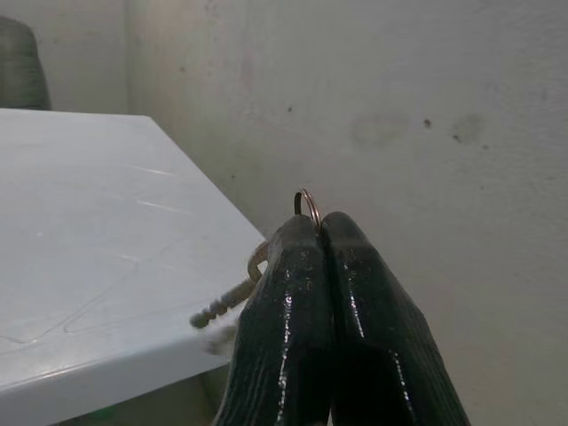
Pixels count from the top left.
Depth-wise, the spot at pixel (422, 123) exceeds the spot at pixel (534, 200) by 8.1cm.
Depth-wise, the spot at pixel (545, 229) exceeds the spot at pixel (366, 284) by 20.3cm.
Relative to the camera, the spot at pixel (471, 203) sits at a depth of 31.5cm.
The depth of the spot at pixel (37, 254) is 30.9cm.
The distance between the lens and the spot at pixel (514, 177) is 28.4cm.
